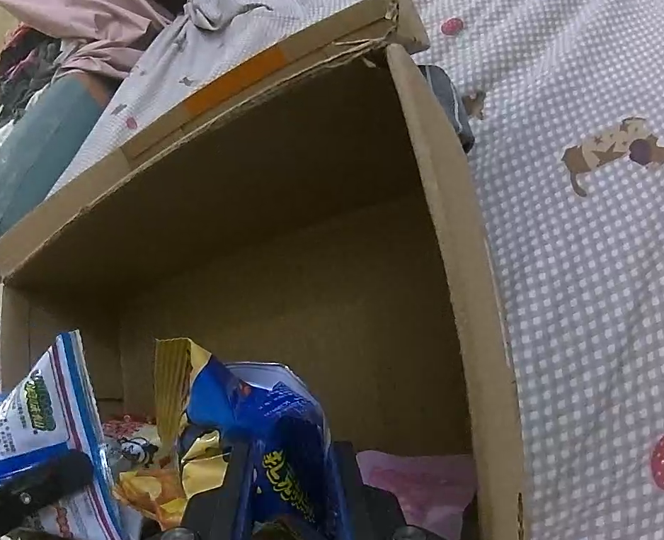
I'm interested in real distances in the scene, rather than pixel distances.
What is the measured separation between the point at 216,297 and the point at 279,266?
0.165 ft

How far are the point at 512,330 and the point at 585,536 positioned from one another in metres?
0.103

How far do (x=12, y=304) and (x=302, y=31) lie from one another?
0.916 feet

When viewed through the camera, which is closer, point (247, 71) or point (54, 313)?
point (54, 313)

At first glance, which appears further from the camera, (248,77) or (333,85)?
(248,77)

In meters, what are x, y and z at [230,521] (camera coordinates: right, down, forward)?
(-0.020, 0.049, 0.074)

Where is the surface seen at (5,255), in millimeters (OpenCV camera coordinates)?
(-228, -21, 246)

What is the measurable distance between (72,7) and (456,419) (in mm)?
1099

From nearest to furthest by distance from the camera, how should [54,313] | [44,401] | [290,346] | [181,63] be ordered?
[44,401] < [290,346] < [54,313] < [181,63]

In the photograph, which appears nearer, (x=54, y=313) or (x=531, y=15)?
(x=54, y=313)

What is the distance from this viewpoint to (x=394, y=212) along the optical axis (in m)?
0.219

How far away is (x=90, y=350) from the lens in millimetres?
287

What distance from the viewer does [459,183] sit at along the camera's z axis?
13.7 centimetres

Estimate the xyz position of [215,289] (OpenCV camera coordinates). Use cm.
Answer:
(-7.3, 1.1, 26.9)

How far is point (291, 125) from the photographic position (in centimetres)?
15.4

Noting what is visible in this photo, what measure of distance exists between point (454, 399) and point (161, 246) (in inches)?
7.00

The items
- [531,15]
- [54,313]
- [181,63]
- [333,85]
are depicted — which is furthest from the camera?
[181,63]

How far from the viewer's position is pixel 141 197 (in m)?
0.184

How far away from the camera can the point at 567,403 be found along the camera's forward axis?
167 millimetres

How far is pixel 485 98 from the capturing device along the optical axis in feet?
0.963

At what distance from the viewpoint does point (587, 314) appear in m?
0.181

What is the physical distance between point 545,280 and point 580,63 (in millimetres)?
176

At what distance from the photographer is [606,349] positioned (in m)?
0.167
